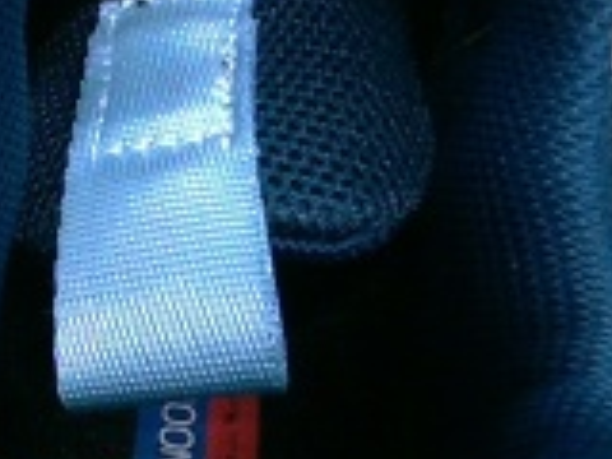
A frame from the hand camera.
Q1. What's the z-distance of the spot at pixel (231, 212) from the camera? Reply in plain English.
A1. Somewhere near 7.2 centimeters.

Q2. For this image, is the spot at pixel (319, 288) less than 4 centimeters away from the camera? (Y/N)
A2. N

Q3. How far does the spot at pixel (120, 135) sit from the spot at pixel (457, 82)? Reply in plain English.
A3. approx 3.3 centimeters

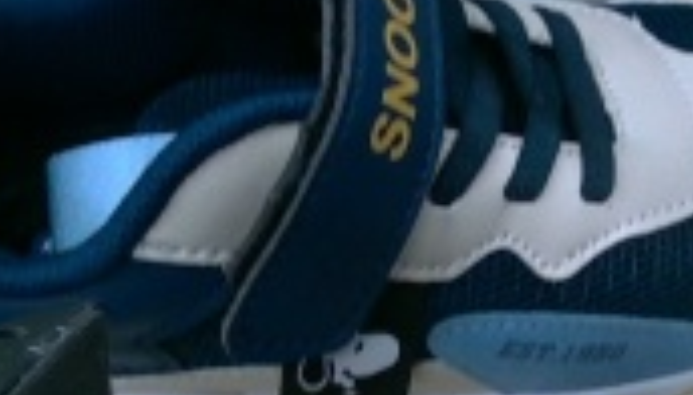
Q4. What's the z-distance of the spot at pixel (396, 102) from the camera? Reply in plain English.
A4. Somewhere near 12.4 centimeters.

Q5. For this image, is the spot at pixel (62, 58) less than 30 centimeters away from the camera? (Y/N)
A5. Y

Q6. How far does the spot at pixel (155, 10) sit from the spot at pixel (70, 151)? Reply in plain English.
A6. approx 2.9 centimeters

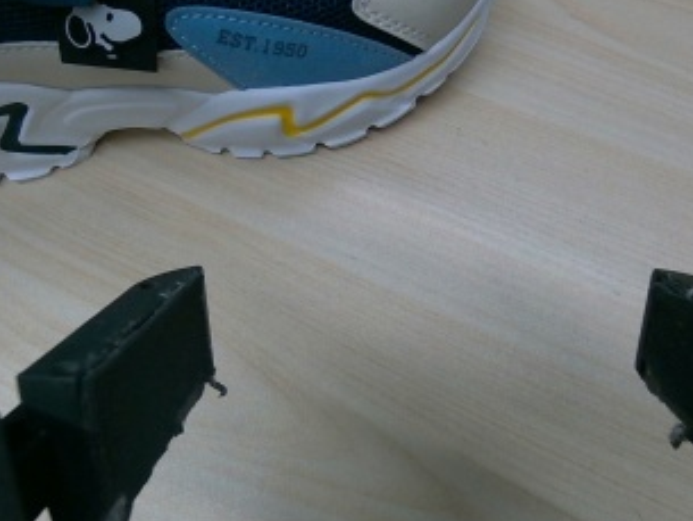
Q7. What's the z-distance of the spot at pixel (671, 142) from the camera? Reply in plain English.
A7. Somewhere near 16.5 centimeters.

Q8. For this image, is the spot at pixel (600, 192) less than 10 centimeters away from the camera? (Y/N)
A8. N

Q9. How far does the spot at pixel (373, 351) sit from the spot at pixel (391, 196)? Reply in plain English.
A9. approx 5.2 centimeters

